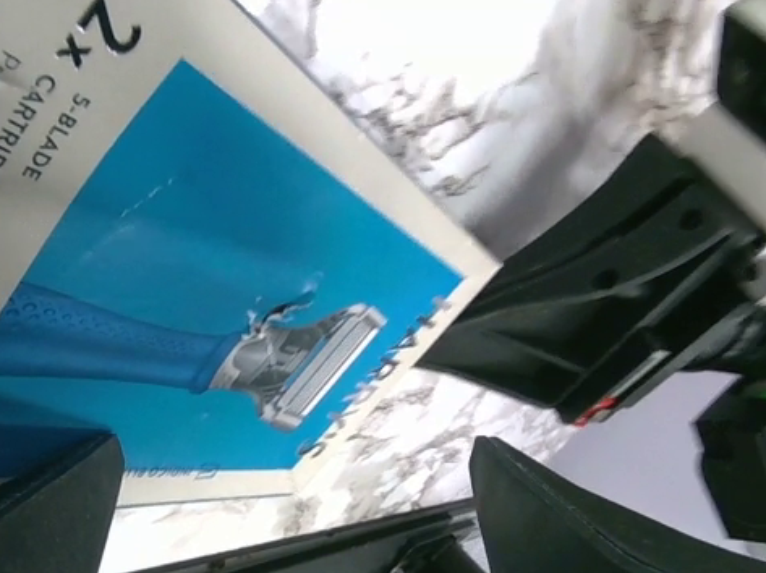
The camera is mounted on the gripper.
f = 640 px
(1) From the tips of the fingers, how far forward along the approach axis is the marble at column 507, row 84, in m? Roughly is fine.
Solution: 0.13m
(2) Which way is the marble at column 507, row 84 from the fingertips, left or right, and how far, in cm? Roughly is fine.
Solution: 7cm right
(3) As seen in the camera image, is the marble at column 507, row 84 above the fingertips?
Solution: yes
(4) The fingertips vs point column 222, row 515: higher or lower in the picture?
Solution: higher
